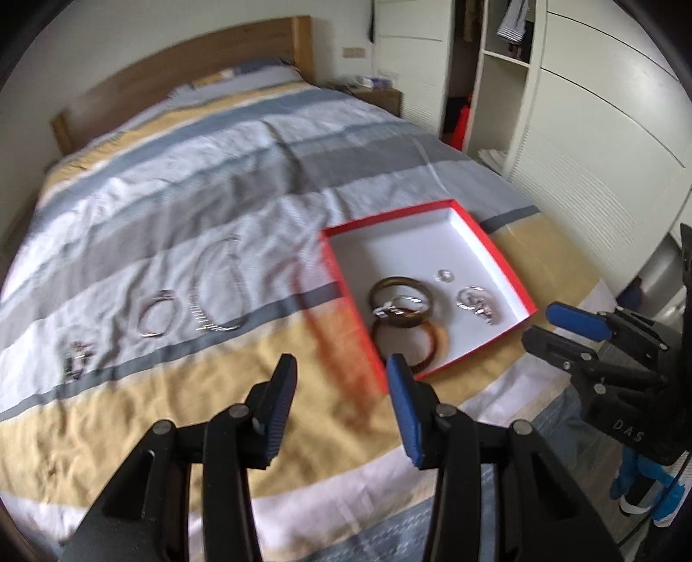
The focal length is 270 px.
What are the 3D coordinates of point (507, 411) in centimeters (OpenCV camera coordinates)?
(17.2, 12.5, 21.8)

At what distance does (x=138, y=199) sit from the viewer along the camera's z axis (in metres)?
0.483

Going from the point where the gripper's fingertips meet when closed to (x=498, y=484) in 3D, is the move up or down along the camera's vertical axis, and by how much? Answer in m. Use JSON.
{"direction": "down", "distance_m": 0.023}

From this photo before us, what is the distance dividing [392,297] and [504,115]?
1607 millimetres

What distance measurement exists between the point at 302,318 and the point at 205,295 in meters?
0.138

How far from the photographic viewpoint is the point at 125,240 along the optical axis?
1.291ft

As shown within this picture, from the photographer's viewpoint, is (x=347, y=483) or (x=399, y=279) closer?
(x=347, y=483)

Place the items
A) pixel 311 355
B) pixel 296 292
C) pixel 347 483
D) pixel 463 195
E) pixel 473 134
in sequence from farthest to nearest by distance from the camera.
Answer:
pixel 473 134 → pixel 463 195 → pixel 296 292 → pixel 311 355 → pixel 347 483

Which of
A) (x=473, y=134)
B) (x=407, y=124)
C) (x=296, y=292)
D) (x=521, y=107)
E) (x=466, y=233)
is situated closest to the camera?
(x=296, y=292)

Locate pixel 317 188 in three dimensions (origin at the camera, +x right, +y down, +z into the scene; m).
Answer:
(-0.044, -0.178, 0.433)

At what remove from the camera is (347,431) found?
0.733 ft

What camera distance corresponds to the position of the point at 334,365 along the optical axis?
0.862ft

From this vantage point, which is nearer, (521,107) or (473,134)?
(521,107)

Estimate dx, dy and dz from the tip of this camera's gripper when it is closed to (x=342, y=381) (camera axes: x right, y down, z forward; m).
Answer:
(0.000, 0.054, 0.123)

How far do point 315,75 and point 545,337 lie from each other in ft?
6.476

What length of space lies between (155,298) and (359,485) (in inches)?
14.00

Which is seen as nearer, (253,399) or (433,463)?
(433,463)

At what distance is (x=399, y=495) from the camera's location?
0.185 meters

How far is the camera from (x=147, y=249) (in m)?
0.372

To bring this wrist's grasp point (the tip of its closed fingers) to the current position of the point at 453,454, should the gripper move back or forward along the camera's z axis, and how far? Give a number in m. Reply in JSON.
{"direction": "back", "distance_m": 0.073}

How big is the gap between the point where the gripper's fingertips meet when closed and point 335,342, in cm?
15.0

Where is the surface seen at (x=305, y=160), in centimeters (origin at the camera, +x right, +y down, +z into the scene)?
(-7.8, -27.2, 50.3)

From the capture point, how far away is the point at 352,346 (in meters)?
0.278

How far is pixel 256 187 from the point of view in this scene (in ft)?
1.463

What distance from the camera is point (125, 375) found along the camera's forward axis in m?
0.244

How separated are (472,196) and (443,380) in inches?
13.01

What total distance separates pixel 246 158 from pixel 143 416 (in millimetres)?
551
